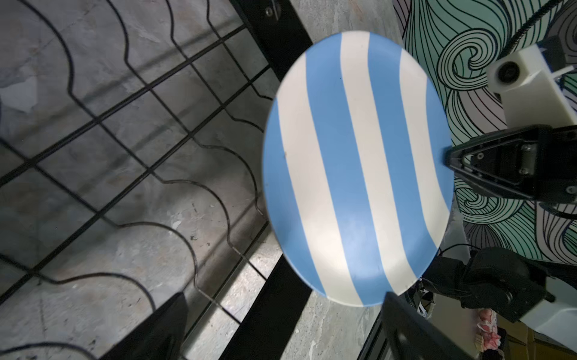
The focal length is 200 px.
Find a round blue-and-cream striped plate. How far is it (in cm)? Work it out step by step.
Pixel: (355, 168)
Edges: (353, 31), (362, 306)
Apparent size = sqrt((362 - 353)^2 + (306 - 31)^2) = 275 px
Real size: about 19.3 cm
Distance = focal length * real size / apparent size = 200 * 19.3 / 275 = 14.0 cm
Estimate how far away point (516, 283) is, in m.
0.27
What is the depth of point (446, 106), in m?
0.49
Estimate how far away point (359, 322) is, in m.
0.29
